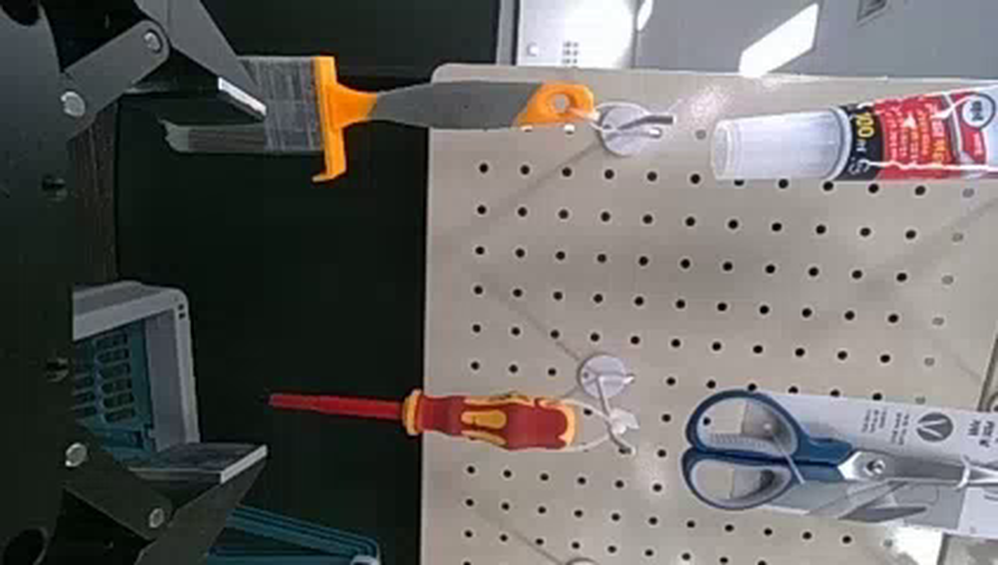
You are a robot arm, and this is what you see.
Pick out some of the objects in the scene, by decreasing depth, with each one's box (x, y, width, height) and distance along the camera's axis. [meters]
- white pegboard: [421, 66, 577, 499], 0.374 m
- red screwdriver: [268, 388, 309, 62], 0.299 m
- teal plastic basket: [73, 323, 82, 136], 0.294 m
- blue scissors: [683, 391, 315, 120], 0.285 m

